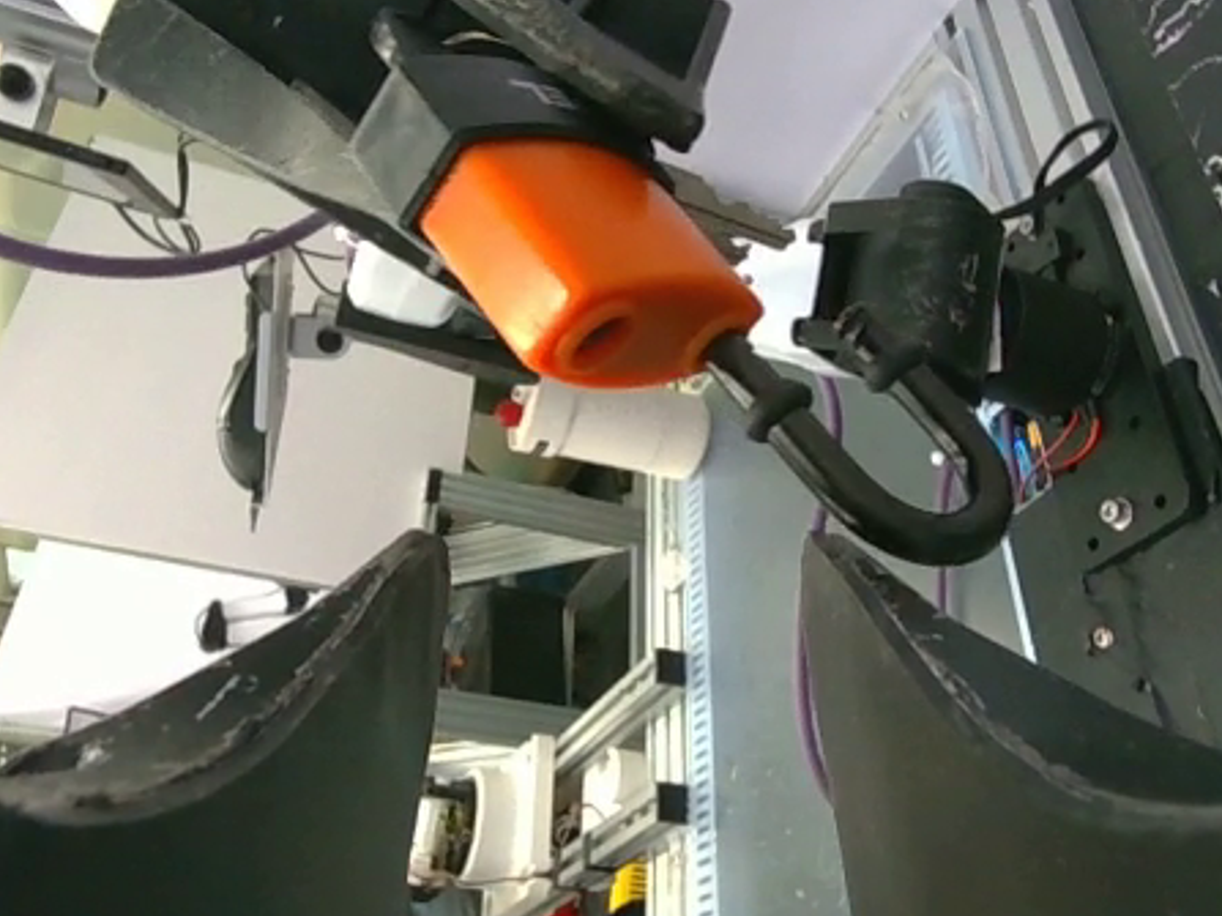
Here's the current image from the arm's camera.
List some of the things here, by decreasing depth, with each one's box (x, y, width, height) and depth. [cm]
- white plastic cup: [503, 380, 208, 99]; 90.7 cm
- white plastic cup: [582, 749, 66, 80]; 90.3 cm
- white plastic cup: [344, 243, 115, 85]; 51.7 cm
- orange plastic connector: [421, 139, 342, 249]; 11.9 cm

